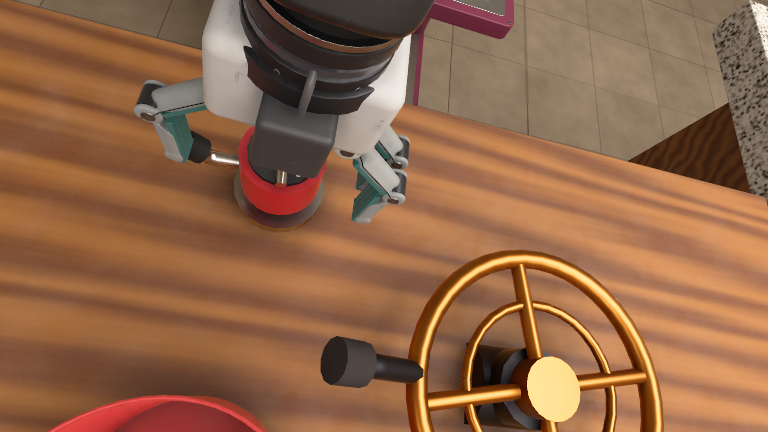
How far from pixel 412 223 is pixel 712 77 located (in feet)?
7.551

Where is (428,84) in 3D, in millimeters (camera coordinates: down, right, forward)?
(-472, 160, 1534)

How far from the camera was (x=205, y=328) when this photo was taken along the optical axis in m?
0.330

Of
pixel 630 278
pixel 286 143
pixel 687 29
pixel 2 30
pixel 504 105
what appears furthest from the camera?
pixel 687 29

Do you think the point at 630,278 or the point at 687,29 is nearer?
the point at 630,278

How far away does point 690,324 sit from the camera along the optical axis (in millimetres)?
456

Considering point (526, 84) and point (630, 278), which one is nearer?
point (630, 278)

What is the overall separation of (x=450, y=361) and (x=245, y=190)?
22.5 cm

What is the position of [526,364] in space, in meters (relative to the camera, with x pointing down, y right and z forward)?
(0.111, 0.107, 0.320)

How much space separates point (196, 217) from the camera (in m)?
0.356

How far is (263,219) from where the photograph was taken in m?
0.358

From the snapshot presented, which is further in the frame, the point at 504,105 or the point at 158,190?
the point at 504,105

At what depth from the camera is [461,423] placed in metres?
0.357

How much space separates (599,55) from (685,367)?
5.762ft

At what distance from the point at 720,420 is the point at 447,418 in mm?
292

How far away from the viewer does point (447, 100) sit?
60.34 inches

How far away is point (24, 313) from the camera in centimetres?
30.2

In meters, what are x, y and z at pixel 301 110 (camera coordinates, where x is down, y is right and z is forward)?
(-0.042, -0.033, 0.169)

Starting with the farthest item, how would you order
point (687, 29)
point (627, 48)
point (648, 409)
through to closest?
1. point (687, 29)
2. point (627, 48)
3. point (648, 409)

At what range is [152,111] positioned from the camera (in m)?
0.229

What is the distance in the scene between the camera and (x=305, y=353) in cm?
34.3

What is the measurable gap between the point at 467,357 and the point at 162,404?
220 mm

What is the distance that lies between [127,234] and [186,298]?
0.228ft
